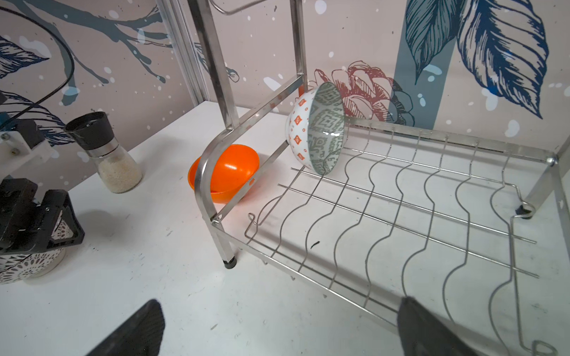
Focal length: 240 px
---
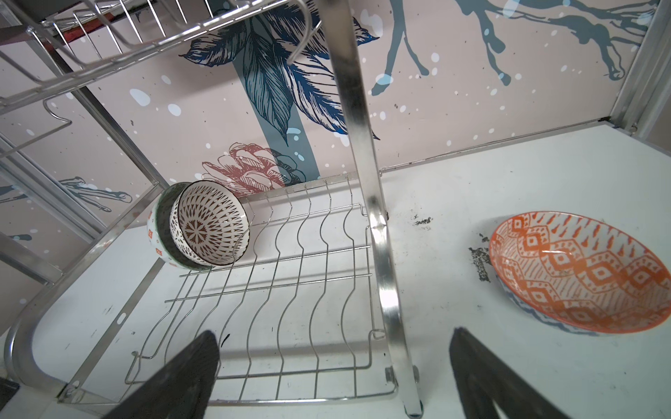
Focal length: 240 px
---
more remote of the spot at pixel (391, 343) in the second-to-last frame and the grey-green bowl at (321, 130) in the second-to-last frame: the grey-green bowl at (321, 130) in the second-to-last frame
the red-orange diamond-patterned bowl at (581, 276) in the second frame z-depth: 233 mm
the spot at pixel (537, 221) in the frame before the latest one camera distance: 305 mm
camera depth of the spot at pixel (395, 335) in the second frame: 133 mm
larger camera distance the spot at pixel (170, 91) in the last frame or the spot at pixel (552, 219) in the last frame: the spot at pixel (170, 91) in the last frame
